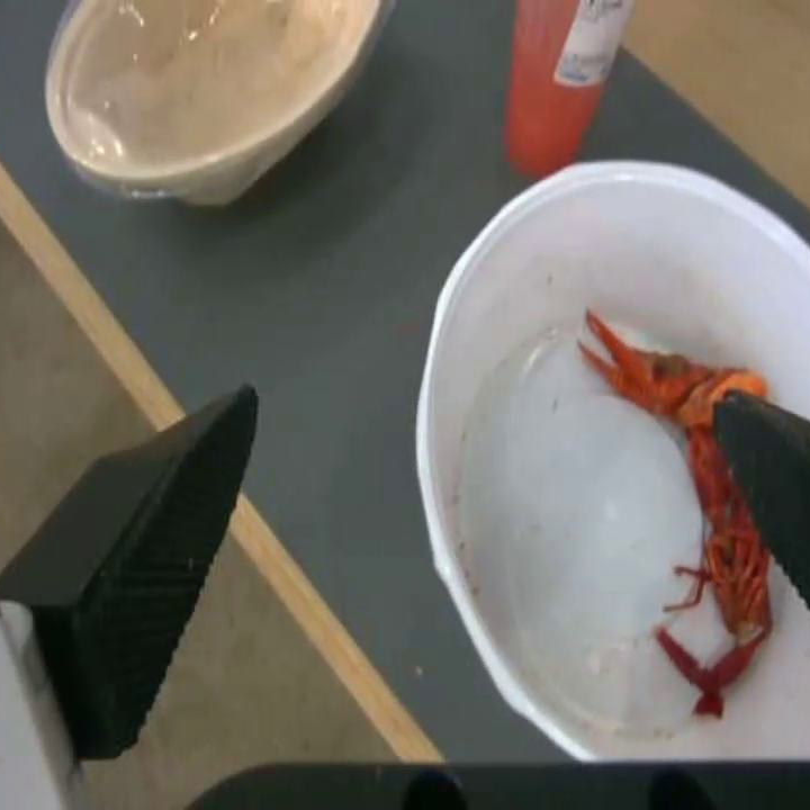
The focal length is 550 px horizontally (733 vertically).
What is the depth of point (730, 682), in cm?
28.6
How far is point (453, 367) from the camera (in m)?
0.273
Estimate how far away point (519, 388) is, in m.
0.338
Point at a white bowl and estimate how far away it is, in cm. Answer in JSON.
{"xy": [685, 224], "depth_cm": 29.9}
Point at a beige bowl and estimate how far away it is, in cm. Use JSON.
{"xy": [201, 90], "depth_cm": 36.2}
